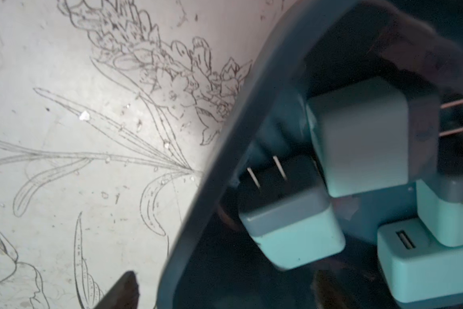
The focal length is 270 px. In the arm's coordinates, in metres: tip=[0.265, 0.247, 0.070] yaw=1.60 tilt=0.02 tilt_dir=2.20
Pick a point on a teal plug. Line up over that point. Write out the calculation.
Teal plug: pixel (285, 207)
Spot straight below the gripper: (228, 179)
Offset right in the image: about 0.025 m
Offset up in the image: about 0.009 m (measured in the arm's xy plane; from this camera angle, the point appears below the landing spot)
Image right, in the arm's axes = (cos(yaw), sin(yaw)) = (cos(1.60), sin(1.60)) = (-0.029, 1.000)
Image up, in the arm's axes = (-sin(yaw), cos(yaw)) = (-1.000, -0.029)
Move = offset right * image right + offset up * image up = 0.025 * (-0.029, 1.000) + 0.009 * (-1.000, -0.029) = (-0.010, 0.025) m
Target = tip + move = (0.265, 0.247) + (-0.010, 0.025) = (0.255, 0.272) m
Distance to move = sqrt((-0.010)^2 + 0.025^2) = 0.027 m
Lined up before moving (within 0.02 m)? 0.027 >= 0.02, so no
